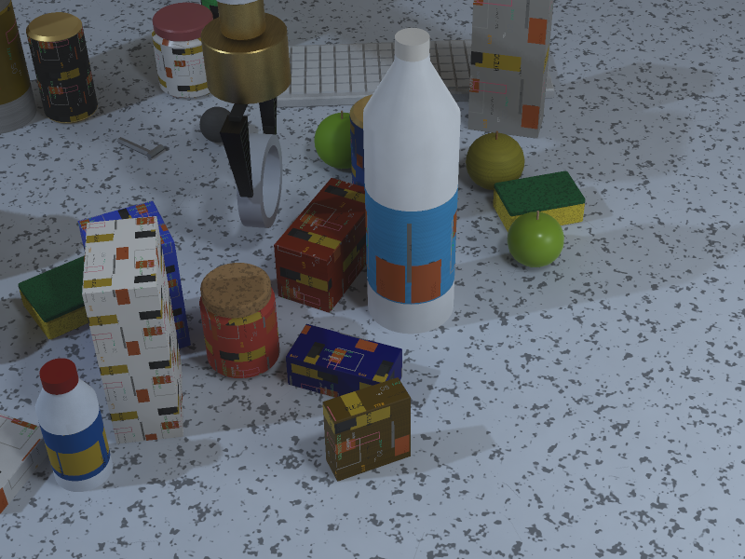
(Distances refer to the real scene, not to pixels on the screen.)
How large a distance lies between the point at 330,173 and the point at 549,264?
29.1 centimetres

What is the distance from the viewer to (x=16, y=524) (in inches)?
41.46

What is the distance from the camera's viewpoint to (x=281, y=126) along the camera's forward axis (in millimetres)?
1503

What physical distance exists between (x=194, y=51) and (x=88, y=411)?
615 millimetres

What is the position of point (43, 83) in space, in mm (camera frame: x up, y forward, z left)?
(237, 1479, 398)

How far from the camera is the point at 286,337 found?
4.008 ft

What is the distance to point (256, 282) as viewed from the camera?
1.140 meters

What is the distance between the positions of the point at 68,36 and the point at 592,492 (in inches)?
32.06

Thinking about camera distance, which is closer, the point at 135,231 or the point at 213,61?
the point at 135,231

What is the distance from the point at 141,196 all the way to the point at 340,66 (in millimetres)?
334

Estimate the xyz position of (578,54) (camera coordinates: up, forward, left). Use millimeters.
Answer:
(298, 1619, -273)

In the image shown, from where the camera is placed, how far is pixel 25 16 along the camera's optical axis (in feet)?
5.642

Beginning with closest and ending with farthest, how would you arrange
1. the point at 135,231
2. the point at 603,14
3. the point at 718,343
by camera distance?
the point at 135,231 → the point at 718,343 → the point at 603,14

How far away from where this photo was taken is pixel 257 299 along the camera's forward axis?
112.3 cm

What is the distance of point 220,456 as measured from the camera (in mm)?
1107

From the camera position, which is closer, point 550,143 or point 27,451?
point 27,451

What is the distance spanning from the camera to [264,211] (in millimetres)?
1303
